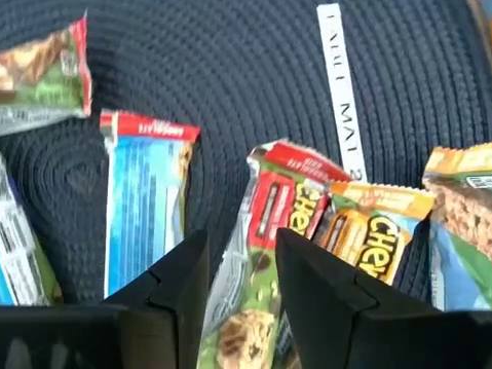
<question>Based on the image, should the gripper go left or right to approach the bright blue foil-wrapped bar seen at (148, 142)?</question>
<answer>Left.</answer>
<question>Someone wants to drag the bright blue foil-wrapped bar seen at (148, 142) to the thin white strip seen at (329, 13). Do they drag it right or left in the picture?</question>
<answer>Right.</answer>
<question>In this photo, which way must the bright blue foil-wrapped bar seen at (148, 142) travel vertically to reach the thin white strip seen at (329, 13): up or down?</question>
<answer>Up.</answer>
